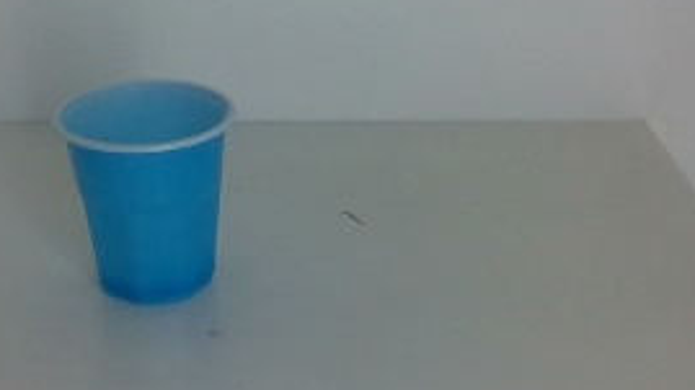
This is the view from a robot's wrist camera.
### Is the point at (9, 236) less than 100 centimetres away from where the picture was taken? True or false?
true

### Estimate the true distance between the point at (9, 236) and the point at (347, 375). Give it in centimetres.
18.8

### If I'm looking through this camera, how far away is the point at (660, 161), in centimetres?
62.2

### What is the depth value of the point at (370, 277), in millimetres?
504

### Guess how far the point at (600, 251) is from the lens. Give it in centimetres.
52.8

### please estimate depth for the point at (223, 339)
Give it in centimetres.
45.6

